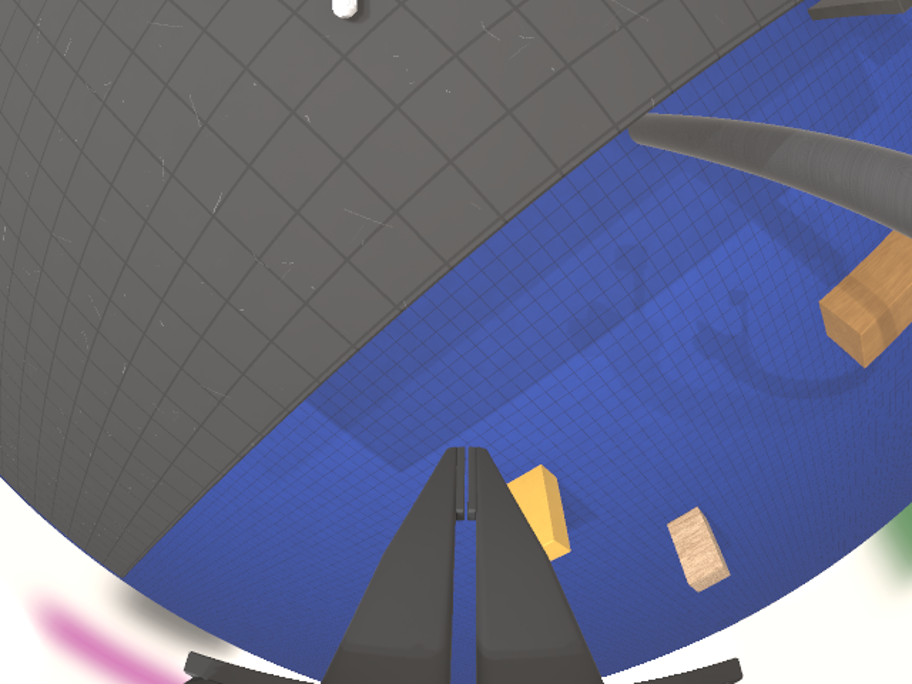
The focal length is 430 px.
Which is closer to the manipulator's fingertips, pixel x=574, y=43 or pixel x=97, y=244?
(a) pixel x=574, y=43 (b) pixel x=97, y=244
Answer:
(a)
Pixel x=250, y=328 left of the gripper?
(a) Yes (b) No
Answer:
(a)
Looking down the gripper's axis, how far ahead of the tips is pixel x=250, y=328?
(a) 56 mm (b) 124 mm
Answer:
(b)
